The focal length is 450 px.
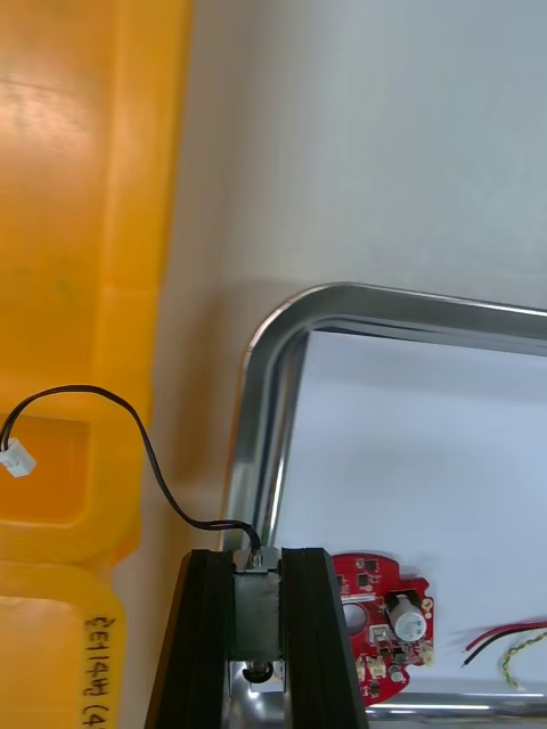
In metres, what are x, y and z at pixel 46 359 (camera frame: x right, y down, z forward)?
(-0.094, 0.003, 0.193)

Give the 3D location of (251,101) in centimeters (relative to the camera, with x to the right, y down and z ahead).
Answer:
(-0.4, -9.9, 17.5)

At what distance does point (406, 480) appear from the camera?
8.77 inches

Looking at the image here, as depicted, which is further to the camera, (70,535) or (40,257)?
(40,257)

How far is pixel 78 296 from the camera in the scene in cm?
18.7

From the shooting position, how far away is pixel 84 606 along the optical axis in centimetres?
15.0

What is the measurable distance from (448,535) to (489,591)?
4.8 centimetres

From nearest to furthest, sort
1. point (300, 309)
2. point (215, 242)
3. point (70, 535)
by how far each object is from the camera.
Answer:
point (70, 535) → point (300, 309) → point (215, 242)

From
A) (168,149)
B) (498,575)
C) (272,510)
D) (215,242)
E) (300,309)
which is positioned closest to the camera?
(168,149)

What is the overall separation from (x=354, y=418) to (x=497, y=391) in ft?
0.23

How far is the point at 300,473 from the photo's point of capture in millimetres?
216

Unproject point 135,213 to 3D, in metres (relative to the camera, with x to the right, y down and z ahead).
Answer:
(-0.034, -0.037, 0.119)

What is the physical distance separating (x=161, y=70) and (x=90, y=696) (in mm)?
204

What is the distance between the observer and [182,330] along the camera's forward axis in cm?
19.7

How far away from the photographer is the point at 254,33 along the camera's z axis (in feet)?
0.56

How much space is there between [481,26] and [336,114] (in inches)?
2.57

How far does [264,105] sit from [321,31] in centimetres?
3.4

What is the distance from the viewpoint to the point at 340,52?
17.3 centimetres

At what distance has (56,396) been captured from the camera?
0.20 m

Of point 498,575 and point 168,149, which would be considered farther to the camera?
point 498,575

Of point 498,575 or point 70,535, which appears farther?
point 498,575

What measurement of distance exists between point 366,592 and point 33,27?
0.29 m

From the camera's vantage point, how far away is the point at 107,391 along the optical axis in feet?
0.43
